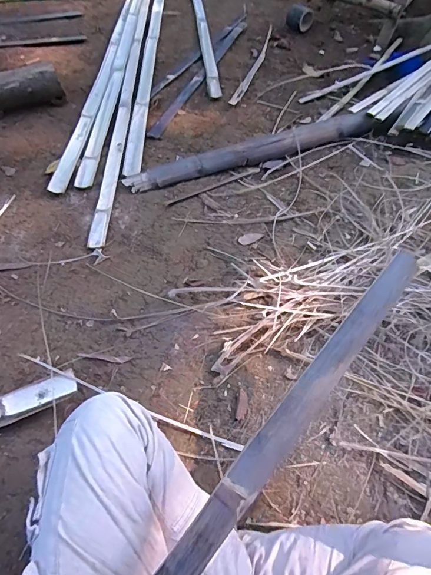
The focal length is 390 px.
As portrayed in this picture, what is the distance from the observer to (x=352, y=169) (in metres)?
1.18

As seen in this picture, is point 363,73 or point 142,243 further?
point 363,73

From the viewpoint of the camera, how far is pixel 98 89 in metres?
1.47

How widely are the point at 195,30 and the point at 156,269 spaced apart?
135.4 cm

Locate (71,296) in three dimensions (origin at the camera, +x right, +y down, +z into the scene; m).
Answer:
(-0.351, 0.021, 0.940)

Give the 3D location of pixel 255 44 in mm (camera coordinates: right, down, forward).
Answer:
(183, -1101, 1750)

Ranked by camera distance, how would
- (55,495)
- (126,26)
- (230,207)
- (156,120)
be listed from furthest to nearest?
(126,26), (156,120), (230,207), (55,495)

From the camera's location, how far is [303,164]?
3.971 ft

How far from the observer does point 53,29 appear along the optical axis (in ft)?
6.03

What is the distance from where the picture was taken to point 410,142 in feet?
3.97

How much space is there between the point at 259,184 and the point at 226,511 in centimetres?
95.0

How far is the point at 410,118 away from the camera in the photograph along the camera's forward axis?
1.17m

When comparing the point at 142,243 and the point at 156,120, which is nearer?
the point at 142,243

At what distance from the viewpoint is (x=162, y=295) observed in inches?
36.81

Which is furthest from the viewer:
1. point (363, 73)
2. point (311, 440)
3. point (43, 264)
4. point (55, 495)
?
point (363, 73)

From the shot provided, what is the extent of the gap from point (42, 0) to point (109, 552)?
2483 mm

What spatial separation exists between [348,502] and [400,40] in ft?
6.15

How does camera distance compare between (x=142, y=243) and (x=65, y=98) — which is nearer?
(x=142, y=243)

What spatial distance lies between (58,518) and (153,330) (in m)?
0.47

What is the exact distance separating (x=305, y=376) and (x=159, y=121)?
1.19 meters

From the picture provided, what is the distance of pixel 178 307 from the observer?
913 mm

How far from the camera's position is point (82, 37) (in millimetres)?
1782

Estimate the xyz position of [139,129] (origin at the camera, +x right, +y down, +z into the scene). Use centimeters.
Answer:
(-26.4, -54.7, 133.6)
